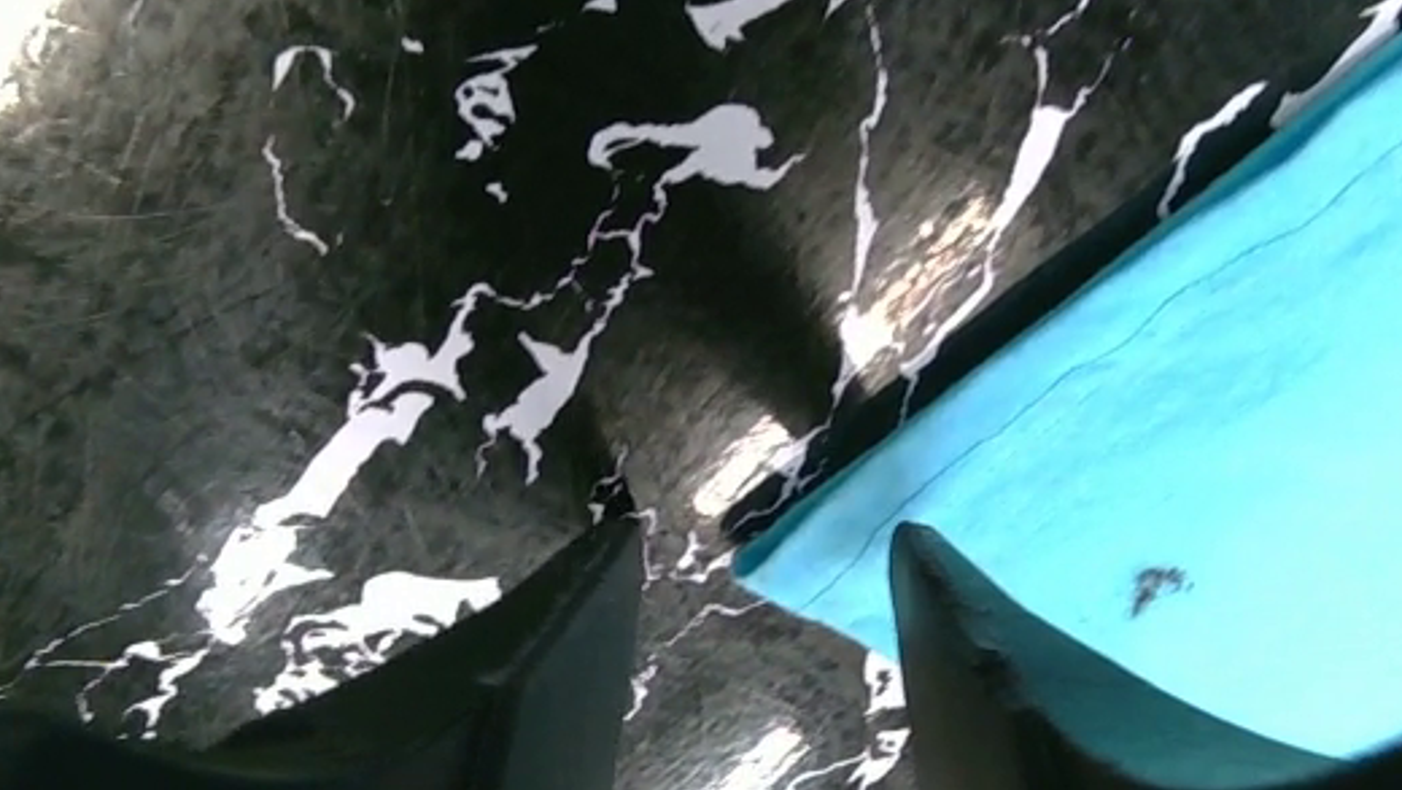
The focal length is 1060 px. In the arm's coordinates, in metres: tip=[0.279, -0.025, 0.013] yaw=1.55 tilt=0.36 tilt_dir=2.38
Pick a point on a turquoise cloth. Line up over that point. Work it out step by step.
Turquoise cloth: at (1341, 400)
Where the gripper would land: (747, 521)
Offset right in the image ≈ 0.098 m
Offset up in the image ≈ 0.009 m
Image right, in the arm's axes = (cos(yaw), sin(yaw)) = (cos(1.55), sin(1.55)) = (0.021, 1.000)
Image up, in the arm's axes = (-sin(yaw), cos(yaw)) = (-1.000, 0.021)
Move = offset right × image right + offset up × image up = 0.098 × (0.021, 1.000) + 0.009 × (-1.000, 0.021) = (-0.007, 0.098) m
New position = tip + move = (0.279, -0.025) + (-0.007, 0.098) = (0.272, 0.073) m
Distance to move = √((-0.007)² + 0.098²) = 0.098 m
Lined up before moving (within 0.02 m)? 0.098 ≥ 0.02, so no
